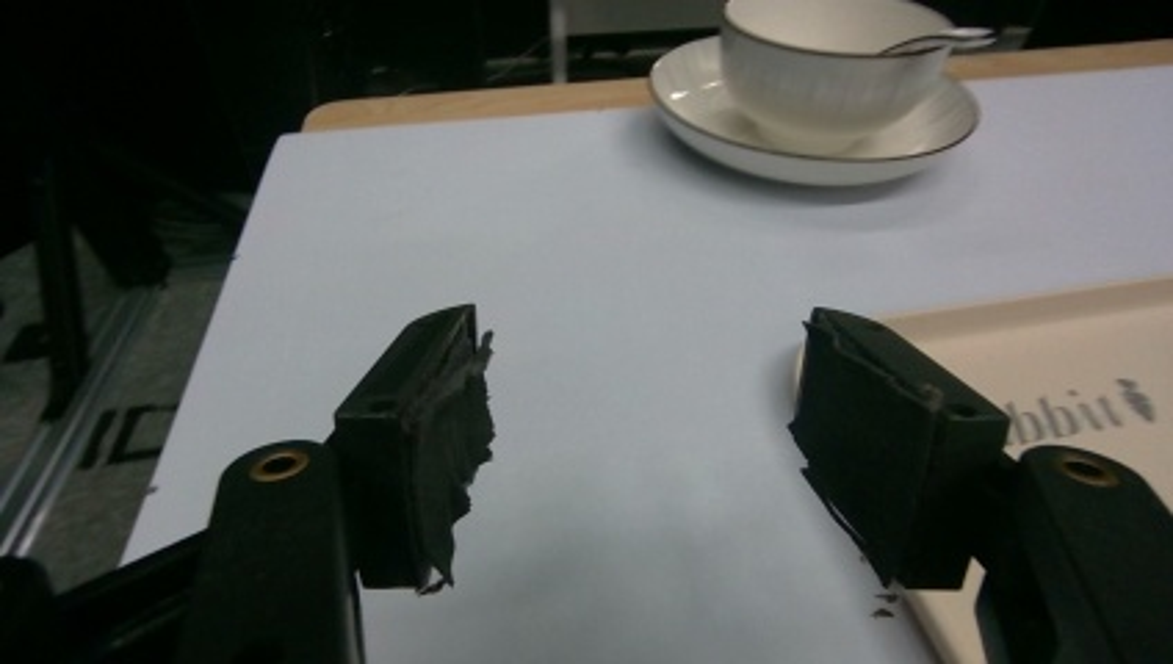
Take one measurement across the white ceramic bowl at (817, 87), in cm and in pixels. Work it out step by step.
Actual size ~ 9.8 cm
Edges: (726, 77), (936, 77)
Apparent size = 936 - 726 = 210 px
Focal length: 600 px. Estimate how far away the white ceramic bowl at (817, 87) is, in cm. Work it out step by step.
Distance = focal length * actual size / apparent size = 600 * 9.8 / 210 = 28.0 cm
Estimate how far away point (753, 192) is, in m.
0.318
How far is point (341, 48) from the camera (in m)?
1.562
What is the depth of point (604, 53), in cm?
210.0
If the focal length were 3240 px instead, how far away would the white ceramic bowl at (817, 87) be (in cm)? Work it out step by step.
Distance = focal length * actual size / apparent size = 3240 * 9.8 / 210 = 151.2 cm
